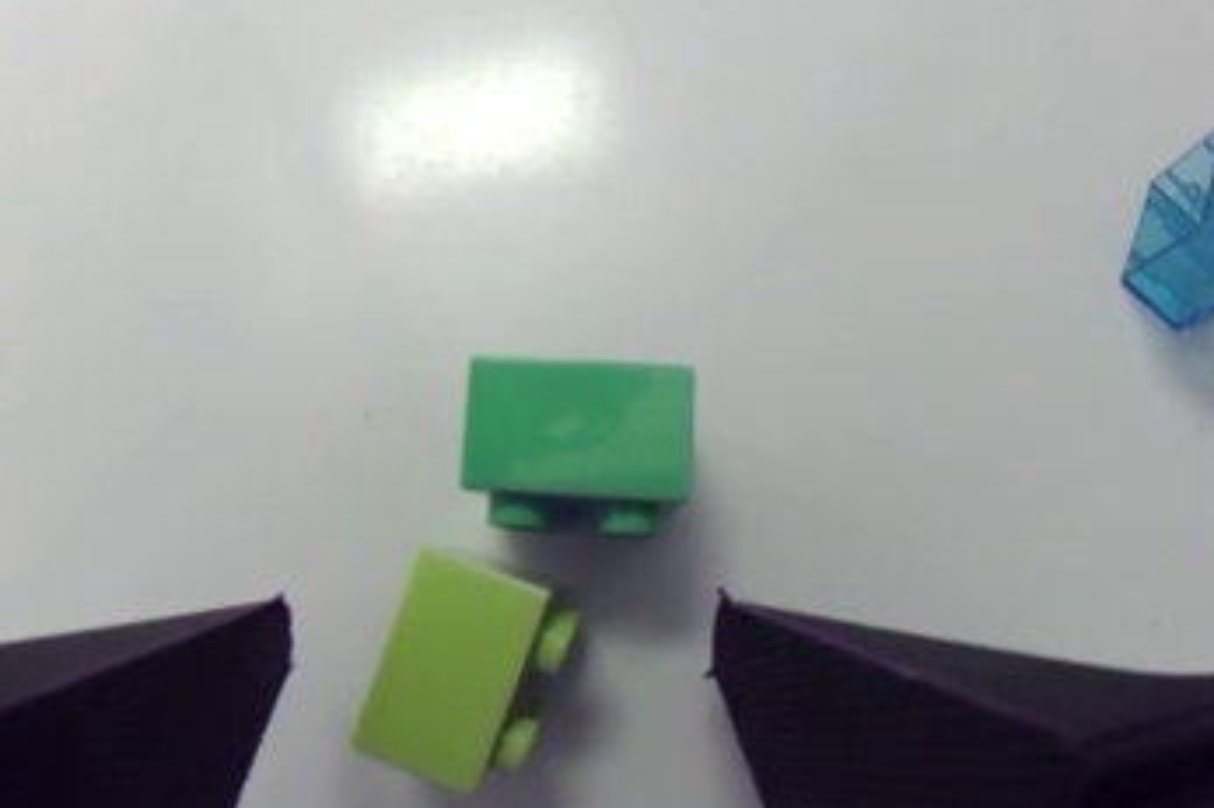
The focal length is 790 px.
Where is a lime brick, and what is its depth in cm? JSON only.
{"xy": [460, 673], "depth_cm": 10.5}
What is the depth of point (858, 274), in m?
0.14
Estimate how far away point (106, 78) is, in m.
0.17
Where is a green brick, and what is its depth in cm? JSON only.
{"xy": [586, 442], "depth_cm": 10.5}
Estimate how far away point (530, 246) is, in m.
0.14
